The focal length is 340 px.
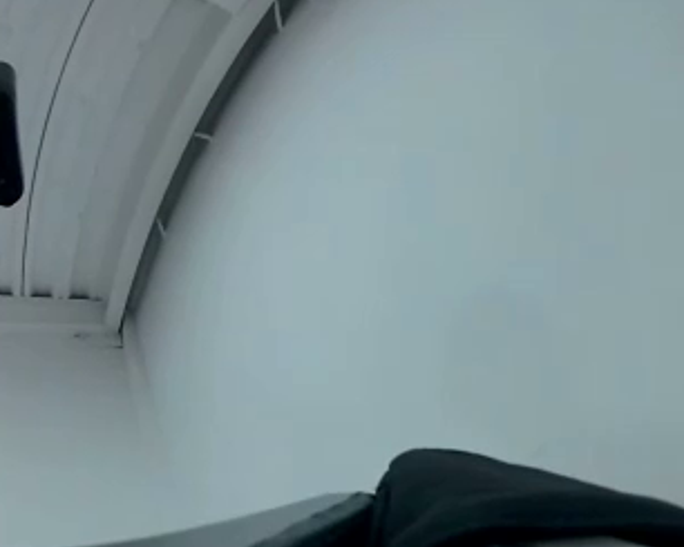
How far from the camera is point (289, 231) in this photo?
991 mm

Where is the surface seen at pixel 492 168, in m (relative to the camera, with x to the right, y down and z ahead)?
(0.277, -0.207, 0.592)

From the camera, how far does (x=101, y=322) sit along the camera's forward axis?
1.944 metres

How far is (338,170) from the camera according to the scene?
35.02 inches

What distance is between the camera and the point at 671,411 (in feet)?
1.032

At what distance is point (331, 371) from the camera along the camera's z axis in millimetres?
791

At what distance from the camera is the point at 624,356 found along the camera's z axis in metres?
0.383

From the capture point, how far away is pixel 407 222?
0.708 meters

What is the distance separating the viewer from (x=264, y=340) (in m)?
1.002

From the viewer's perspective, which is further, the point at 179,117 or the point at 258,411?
the point at 179,117

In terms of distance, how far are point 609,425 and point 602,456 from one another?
53mm

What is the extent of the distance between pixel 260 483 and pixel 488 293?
91.3cm

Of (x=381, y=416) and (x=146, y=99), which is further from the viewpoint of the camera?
(x=146, y=99)

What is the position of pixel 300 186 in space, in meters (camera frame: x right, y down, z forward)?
(-0.122, -0.254, 0.993)

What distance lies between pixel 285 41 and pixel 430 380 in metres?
1.371

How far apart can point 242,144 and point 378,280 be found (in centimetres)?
90.1

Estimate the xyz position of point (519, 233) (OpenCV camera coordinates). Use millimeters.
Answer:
(305, -78, 537)

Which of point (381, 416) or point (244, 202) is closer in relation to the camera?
point (381, 416)

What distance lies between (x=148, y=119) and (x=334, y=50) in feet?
3.265

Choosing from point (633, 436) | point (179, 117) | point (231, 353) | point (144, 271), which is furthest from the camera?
point (144, 271)

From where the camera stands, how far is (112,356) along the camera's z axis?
192.9cm

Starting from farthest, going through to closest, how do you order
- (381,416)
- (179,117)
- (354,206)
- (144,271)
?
(144,271) > (179,117) > (354,206) > (381,416)

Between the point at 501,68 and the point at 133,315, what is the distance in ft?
7.554
